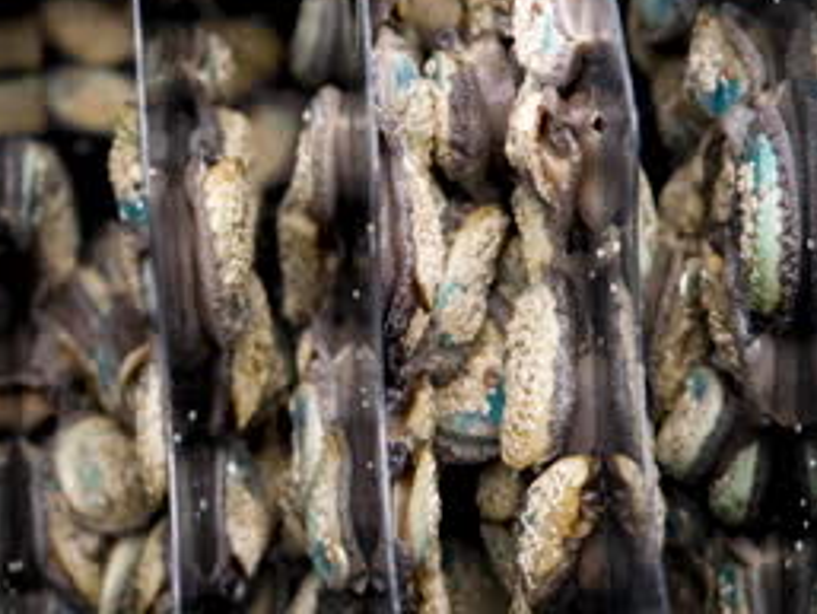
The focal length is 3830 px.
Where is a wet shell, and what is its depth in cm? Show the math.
Location: (764, 221)
Edge pixels: (764, 329), (767, 103)
Span in pixels = sqrt((767 - 764)^2 + (329 - 103)^2) = 226 px
Actual span ≈ 7.0 cm
Distance = focal length * actual span / span in pixels = 3830 * 7.0 / 226 = 118.6 cm
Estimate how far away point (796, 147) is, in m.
1.19
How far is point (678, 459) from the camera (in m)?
1.24
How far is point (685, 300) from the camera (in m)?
1.25
